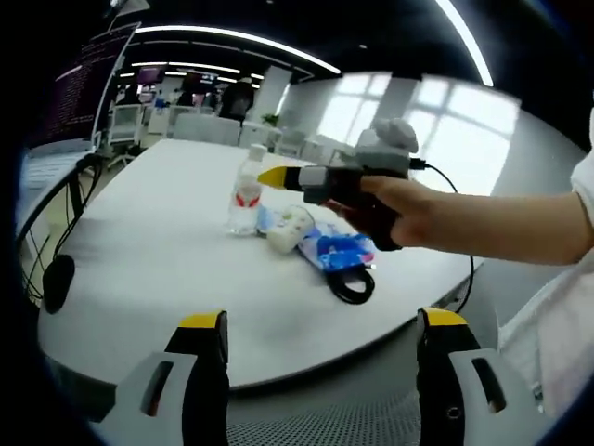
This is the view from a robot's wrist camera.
Of the two, the point at (214, 282) and the point at (251, 159), the farther is the point at (251, 159).
From the lens, the point at (202, 144) is about 893 mm away.
Straight-line distance, the point at (251, 159) to the point at (352, 116): 3947 mm.
Ranking the point at (213, 321) and the point at (315, 95) by depth, the farther comes out as the point at (315, 95).
The camera sees the point at (352, 116) at a depth of 3510 mm.
